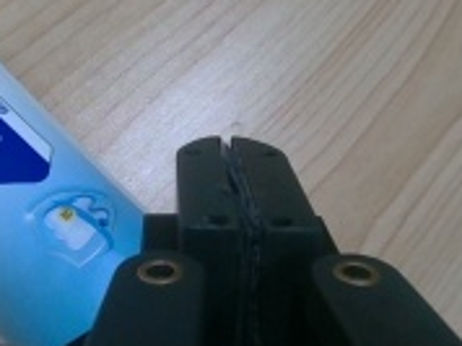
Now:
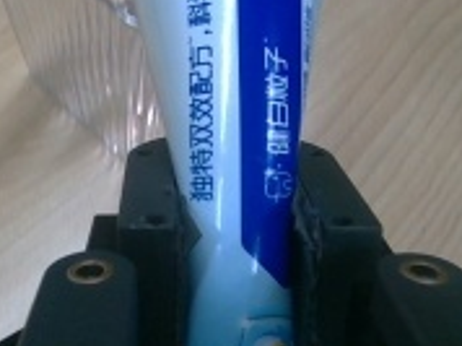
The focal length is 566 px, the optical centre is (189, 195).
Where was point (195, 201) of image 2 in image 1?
moved
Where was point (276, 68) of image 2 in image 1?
moved
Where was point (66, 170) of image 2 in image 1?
out of view
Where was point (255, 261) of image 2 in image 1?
moved
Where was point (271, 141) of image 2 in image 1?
moved
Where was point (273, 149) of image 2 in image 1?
moved
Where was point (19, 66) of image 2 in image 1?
out of view
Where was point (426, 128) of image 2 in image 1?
out of view
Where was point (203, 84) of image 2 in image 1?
out of view
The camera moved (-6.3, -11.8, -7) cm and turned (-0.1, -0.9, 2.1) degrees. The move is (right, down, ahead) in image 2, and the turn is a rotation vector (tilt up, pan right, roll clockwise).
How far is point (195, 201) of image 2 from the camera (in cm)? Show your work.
In image 1: it moved, so can't triangulate
Estimated depth ~ 8.8 cm
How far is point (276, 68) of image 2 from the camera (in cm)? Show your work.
In image 1: it moved, so can't triangulate
Estimated depth ~ 8.6 cm
